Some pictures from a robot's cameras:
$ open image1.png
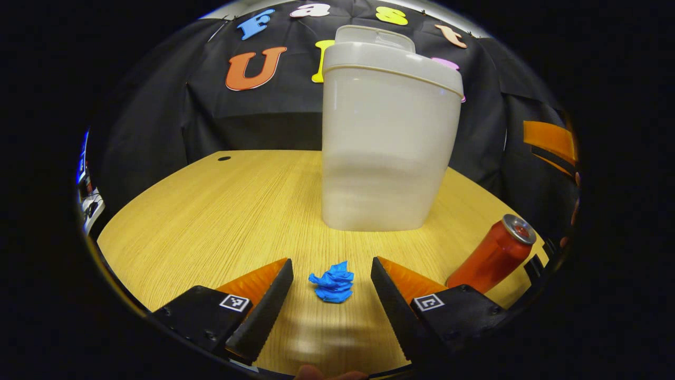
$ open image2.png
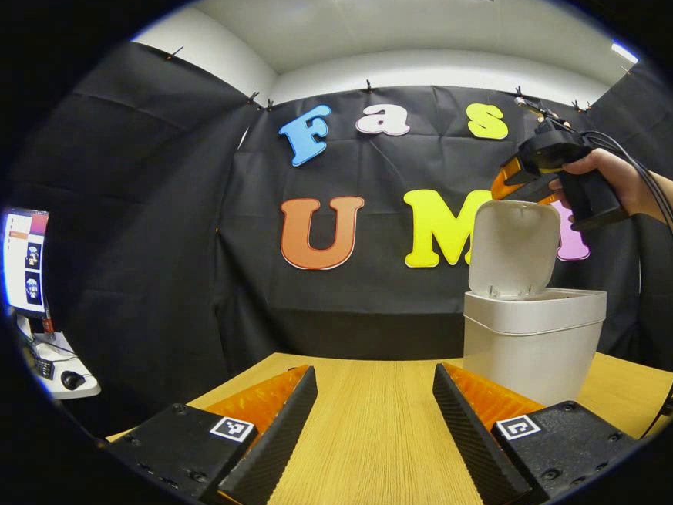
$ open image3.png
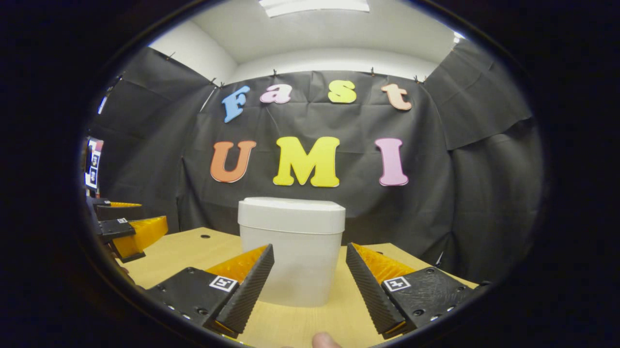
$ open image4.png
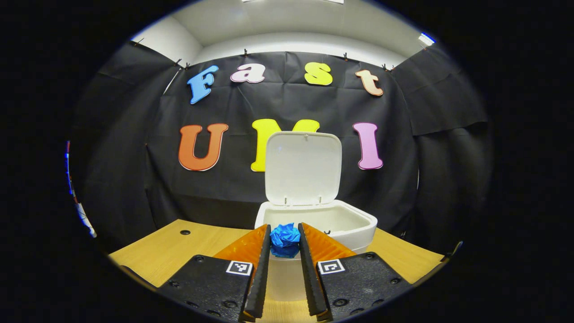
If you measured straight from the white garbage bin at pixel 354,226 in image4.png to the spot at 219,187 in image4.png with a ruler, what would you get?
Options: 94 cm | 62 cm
62 cm
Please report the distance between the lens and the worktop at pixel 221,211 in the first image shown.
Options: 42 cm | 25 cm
25 cm
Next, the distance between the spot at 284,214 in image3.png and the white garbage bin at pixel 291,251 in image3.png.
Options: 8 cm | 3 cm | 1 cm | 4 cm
8 cm
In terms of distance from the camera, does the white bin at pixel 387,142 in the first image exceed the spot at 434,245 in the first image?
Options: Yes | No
No
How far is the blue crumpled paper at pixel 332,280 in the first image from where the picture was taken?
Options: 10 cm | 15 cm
15 cm
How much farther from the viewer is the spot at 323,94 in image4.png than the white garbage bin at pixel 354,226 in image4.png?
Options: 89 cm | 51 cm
51 cm
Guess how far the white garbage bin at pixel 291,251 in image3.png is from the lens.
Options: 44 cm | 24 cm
24 cm
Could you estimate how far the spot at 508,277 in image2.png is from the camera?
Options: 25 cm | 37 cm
37 cm
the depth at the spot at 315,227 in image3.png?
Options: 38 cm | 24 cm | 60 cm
24 cm
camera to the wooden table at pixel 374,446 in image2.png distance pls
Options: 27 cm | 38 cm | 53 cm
27 cm
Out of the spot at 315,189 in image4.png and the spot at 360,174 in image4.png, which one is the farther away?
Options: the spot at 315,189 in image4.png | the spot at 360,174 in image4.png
the spot at 360,174 in image4.png
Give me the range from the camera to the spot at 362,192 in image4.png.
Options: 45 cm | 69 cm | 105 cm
69 cm
